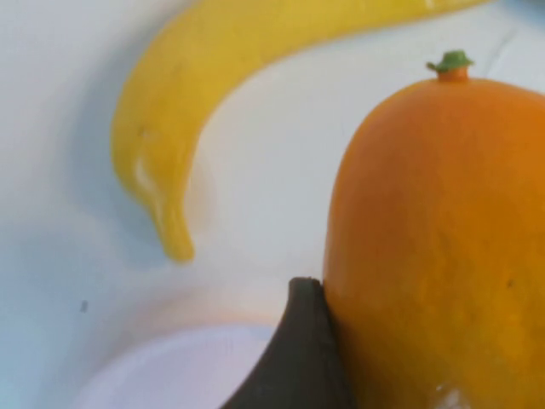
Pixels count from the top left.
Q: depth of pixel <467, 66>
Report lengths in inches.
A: About 8.2 in.
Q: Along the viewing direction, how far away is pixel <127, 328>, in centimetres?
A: Around 25.2 cm.
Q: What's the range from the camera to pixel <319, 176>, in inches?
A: Pixel <319, 176> sits about 9.1 in away.
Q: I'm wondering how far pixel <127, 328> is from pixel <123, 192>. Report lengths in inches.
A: Somewhere around 2.7 in.
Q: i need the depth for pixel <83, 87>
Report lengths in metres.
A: Pixel <83, 87> sits about 0.225 m away.
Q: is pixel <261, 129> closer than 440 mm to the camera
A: Yep
